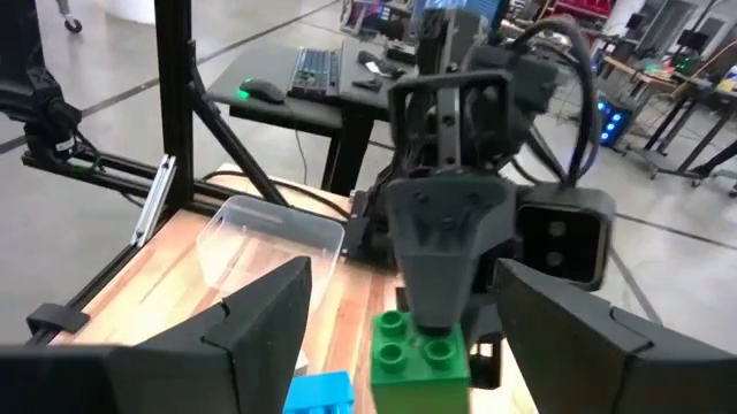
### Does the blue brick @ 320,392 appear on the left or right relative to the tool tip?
To reach the blue brick @ 320,392, the hand has to go left.

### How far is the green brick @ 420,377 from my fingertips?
The distance from the fingertips to the green brick @ 420,377 is 39mm.

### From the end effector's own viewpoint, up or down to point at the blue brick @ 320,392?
Aiming the end effector at the blue brick @ 320,392 requires, in the camera image, a move down.

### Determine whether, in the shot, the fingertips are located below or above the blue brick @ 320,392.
The fingertips appear above the blue brick @ 320,392 in the shot.

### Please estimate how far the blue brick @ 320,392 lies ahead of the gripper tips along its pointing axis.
Moving straight along its axis, the tool tip reaches the level of the blue brick @ 320,392 after 240mm.

